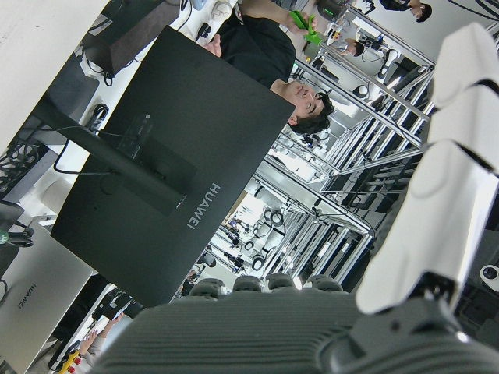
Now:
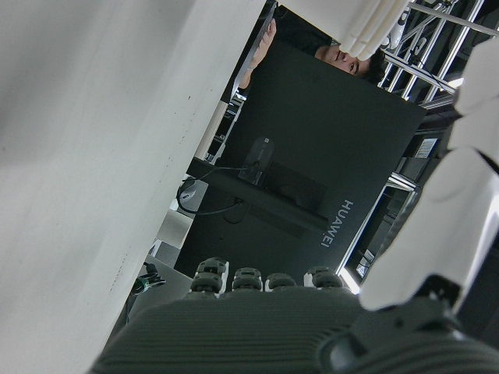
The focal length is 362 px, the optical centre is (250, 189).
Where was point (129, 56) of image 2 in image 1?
out of view
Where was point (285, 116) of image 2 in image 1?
[167, 96]
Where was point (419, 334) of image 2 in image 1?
on the gripper
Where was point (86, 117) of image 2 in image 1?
out of view
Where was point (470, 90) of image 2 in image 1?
moved
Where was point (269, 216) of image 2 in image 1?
[141, 190]
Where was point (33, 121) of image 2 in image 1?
out of view
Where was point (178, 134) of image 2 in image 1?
out of view
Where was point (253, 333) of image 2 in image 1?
on the gripper
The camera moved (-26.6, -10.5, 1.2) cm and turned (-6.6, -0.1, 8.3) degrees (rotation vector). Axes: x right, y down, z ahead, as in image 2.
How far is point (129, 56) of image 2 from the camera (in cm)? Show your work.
In image 1: out of view, so can't triangulate
Depth by eye ≈ 19.5 cm
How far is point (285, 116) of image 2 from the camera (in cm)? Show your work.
In image 1: (167, 96)
Lens distortion: small
With the camera's turn undone = (167, 96) rotated by (6.6, 0.1, -8.3) degrees = (149, 64)
Parallax in x = 149 − 285 = -136 px
Pixels from centre = 149 − 250 = -101 px
Depth = (focal length × move right − pixels from centre × move ahead) ÷ parallax = (362 × (-26.6) − (-101) × 1.2) ÷ (-136) = (-9629.2 − (-121.2)) ÷ (-136) = -9508 ÷ (-136) = 69.9 cm
